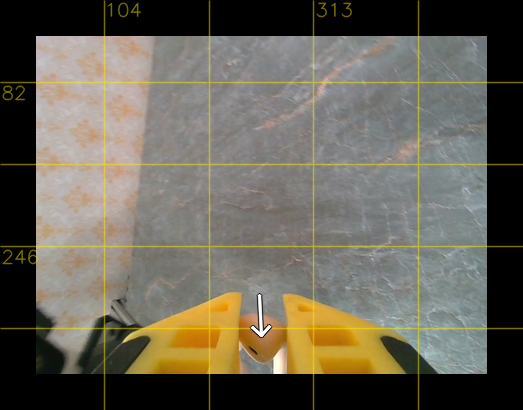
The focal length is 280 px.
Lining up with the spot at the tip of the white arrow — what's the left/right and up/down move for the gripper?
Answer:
1 millimetre left, 2 millimetres down
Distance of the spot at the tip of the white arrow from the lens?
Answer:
85 millimetres
